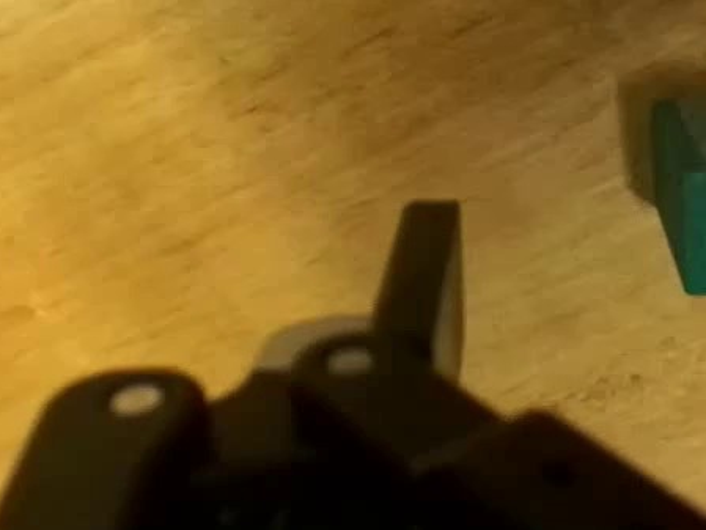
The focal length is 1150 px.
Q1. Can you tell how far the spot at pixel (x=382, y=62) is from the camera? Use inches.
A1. 10.1 inches

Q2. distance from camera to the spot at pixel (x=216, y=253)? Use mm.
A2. 281 millimeters

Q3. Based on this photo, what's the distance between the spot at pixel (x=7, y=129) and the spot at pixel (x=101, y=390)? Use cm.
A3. 17.4 centimeters

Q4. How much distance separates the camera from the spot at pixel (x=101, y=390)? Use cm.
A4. 11.3 centimeters

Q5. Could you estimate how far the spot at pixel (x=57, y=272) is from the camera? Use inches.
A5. 11.3 inches

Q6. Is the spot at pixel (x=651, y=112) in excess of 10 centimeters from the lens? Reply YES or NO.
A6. YES

